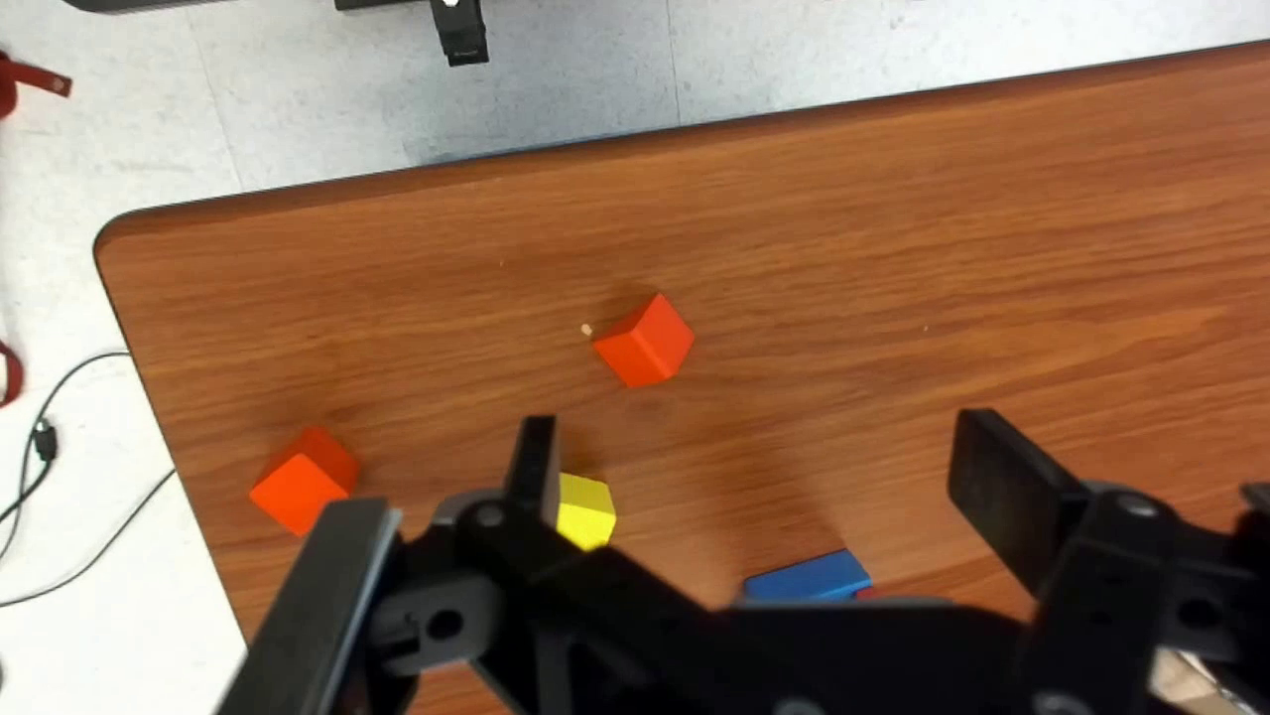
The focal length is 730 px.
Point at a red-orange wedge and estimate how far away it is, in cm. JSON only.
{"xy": [645, 342], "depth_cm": 30.9}
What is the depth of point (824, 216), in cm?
32.2
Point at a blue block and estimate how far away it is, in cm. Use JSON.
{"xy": [809, 577], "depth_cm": 38.2}
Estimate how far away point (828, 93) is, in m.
1.017
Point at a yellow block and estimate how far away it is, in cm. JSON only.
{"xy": [588, 511], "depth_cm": 32.5}
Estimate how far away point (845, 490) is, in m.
0.383
